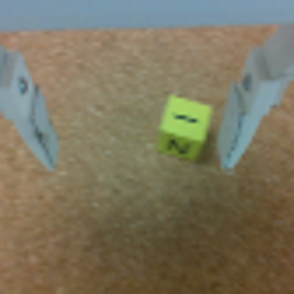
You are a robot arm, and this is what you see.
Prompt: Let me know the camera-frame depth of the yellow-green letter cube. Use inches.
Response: about 11.1 inches

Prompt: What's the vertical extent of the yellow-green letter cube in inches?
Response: about 1.4 inches

